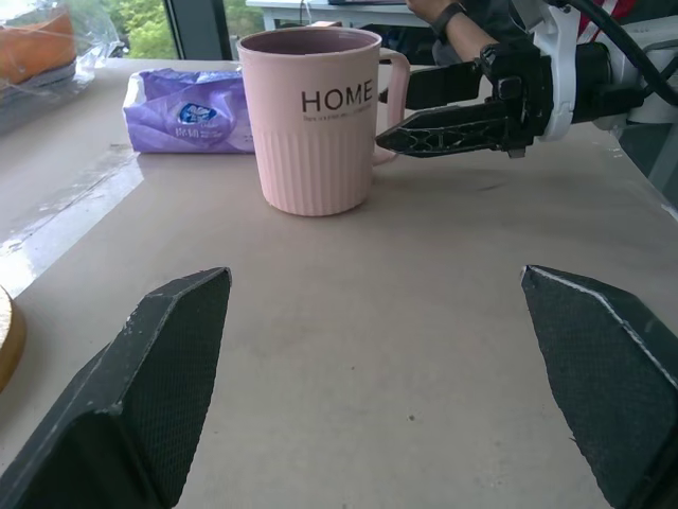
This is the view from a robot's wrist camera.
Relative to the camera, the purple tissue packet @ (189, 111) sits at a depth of 13.1 in.
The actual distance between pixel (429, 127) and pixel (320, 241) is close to 3.8 in.
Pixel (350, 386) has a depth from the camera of 7.0 in.
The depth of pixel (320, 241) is 10.1 in.
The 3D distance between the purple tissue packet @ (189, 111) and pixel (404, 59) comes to 6.9 in.
